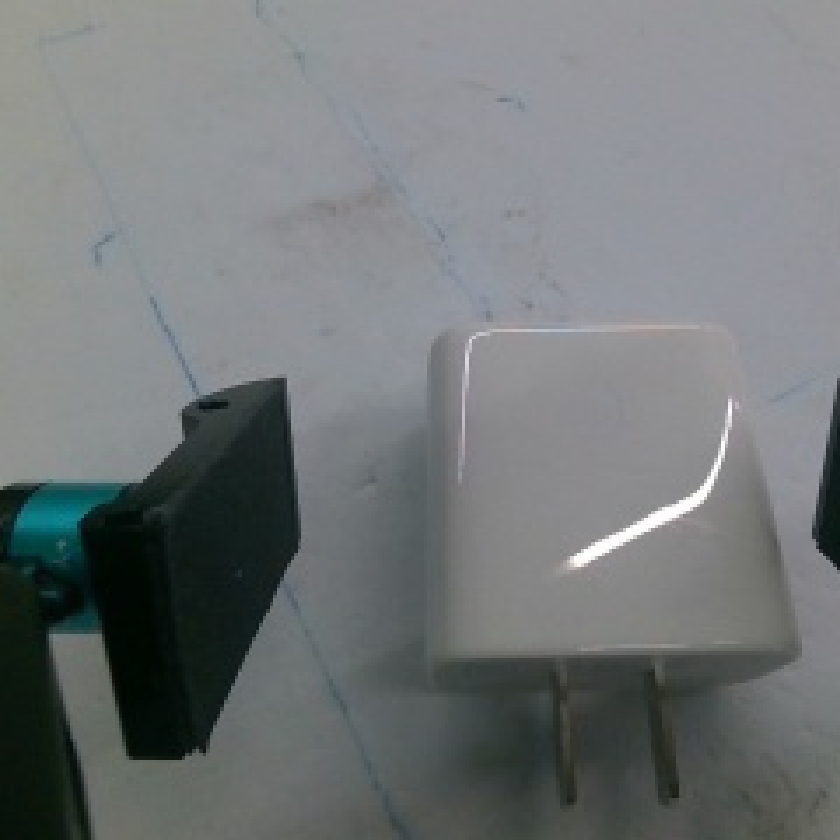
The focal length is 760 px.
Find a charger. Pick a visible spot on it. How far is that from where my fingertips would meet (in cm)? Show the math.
Where the fingertips would meet: pixel (558, 433), depth ≈ 11.2 cm
Charger: pixel (607, 568), depth ≈ 9.6 cm
Forward = object depth - fingertip depth = 9.6 - 11.2 = -1.6 cm
Right of the fingertips ≈ 0.5 cm
Down from the fingertips ≈ 1.7 cm
Distance = √(forward² + right² + down²) = √((-1.6)² + 0.5² + 1.7²) = 2.4 cm
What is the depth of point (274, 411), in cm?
9.3
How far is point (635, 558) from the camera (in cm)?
9.6
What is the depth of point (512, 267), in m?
0.153
